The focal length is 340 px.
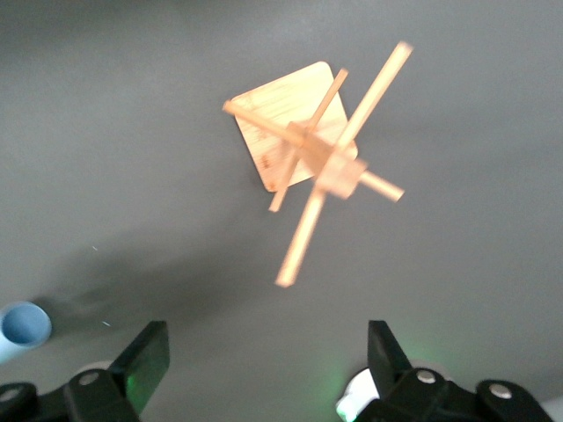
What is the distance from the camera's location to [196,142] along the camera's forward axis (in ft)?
1.79

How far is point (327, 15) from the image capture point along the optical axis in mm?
503

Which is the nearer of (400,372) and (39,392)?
(400,372)

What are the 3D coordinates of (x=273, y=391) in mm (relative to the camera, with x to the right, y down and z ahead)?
(-23, 374, 705)

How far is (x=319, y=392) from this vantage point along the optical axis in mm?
714

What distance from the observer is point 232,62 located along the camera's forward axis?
513mm

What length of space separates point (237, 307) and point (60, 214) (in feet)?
1.13

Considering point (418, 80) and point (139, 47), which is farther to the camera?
point (418, 80)

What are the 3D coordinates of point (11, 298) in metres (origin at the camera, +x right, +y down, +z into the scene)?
(-0.486, 0.154, 0.602)

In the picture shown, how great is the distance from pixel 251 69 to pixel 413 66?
25.5 cm

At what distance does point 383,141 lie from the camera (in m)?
0.57

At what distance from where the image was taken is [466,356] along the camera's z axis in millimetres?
713

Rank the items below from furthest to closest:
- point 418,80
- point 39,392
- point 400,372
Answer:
point 39,392 → point 418,80 → point 400,372

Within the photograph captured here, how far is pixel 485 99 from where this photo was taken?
55.6 cm

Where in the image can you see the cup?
(22, 328)

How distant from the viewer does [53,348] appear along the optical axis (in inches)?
25.12

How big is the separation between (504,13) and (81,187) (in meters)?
0.72

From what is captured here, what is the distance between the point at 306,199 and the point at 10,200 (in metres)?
0.49

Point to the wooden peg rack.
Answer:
(308, 149)
